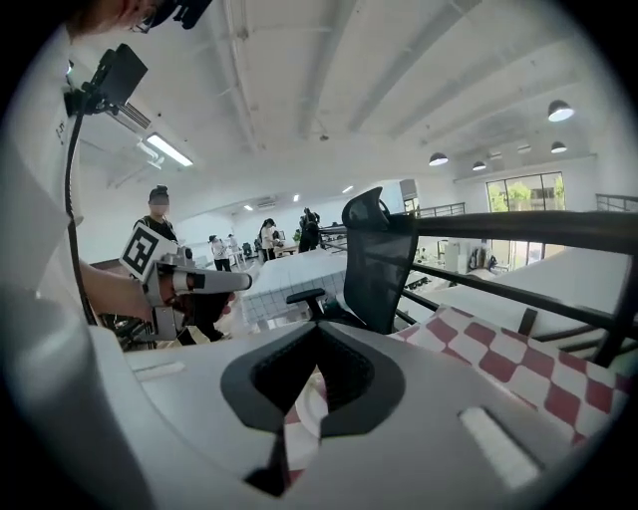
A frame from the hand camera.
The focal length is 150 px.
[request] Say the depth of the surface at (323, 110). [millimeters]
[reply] 2623 mm.
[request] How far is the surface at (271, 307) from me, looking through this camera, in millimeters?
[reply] 925 mm.
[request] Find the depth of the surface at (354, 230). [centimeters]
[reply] 82.5 cm.
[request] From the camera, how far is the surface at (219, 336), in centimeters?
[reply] 145.5 cm.
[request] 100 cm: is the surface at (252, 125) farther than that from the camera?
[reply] Yes.
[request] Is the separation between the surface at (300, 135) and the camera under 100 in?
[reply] No.
